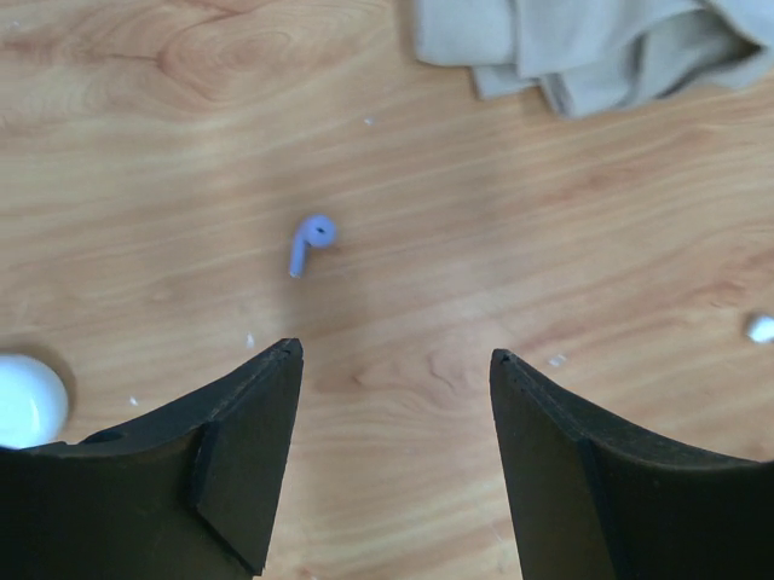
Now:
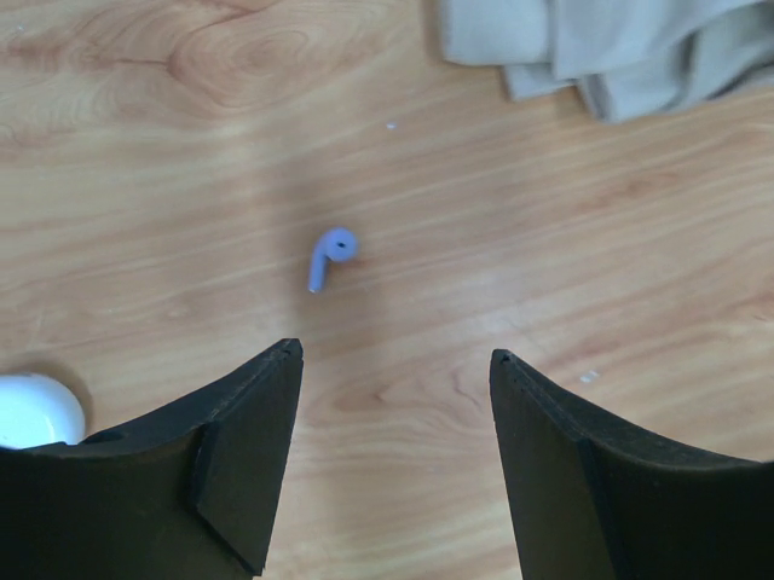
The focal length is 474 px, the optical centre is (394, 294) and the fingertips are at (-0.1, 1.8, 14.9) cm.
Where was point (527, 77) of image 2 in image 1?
[494, 77]
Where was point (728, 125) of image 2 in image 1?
[679, 124]
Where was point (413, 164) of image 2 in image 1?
[389, 157]
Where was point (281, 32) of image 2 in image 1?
[264, 32]
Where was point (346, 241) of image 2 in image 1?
[326, 228]
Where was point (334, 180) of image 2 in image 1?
[314, 171]
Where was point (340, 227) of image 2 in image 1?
[320, 215]
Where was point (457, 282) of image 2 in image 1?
[432, 268]
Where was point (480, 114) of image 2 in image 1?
[452, 111]
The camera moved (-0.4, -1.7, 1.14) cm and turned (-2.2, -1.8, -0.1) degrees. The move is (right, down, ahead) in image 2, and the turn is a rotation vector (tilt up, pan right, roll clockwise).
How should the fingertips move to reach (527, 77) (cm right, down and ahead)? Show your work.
In image 1: (494, 77)
Lens distortion: small
Without the rotation = (494, 77) rotated by (2.2, 1.8, 0.1) degrees = (512, 53)
Parallax in y = 53 - 77 = -24 px
Pixels from centre = 53 - 294 = -241 px
Depth = (focal length * move down - pixels from centre * move ahead) / parallax = (474 * (-1.7) - (-241) * 1.14) / (-24) = (-805.8 - (-274.74)) / (-24) = -531.06 / (-24) = 22.1 cm
Right of the camera = (x - centre x) * depth / focal length = (527 - 394) * 22.1 / 474 = 6.2 cm
Down from the camera = (y - centre y) * depth / focal length = (77 - 294) * 22.1 / 474 = -10.1 cm
From the fingertips = (right, down, depth) - fingertips = (6.2, -10.1, 22.1) - (-0.1, 1.8, 14.9) = (6.3, -11.9, 7.2) cm
Would the fingertips close on that exact spot? no
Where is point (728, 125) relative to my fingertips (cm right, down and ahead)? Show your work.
In image 1: (679, 124)
Lens distortion: small
Without the rotation = (679, 124) rotated by (2.2, 1.8, 0.1) degrees = (704, 100)
Parallax in y = 100 - 125 = -25 px
Pixels from centre = 100 - 294 = -194 px
Depth = (focal length * move down - pixels from centre * move ahead) / parallax = (474 * (-1.7) - (-194) * 1.14) / (-25) = (-805.8 - (-221.16)) / (-25) = -584.64 / (-25) = 23.4 cm
Right of the camera ~ 16.8 cm
Down from the camera ~ -8.5 cm
From the fingertips = (right, down, depth) - fingertips = (16.8, -8.5, 23.4) - (-0.1, 1.8, 14.9) = (16.9, -10.3, 8.5) cm
Would the fingertips close on that exact spot? no
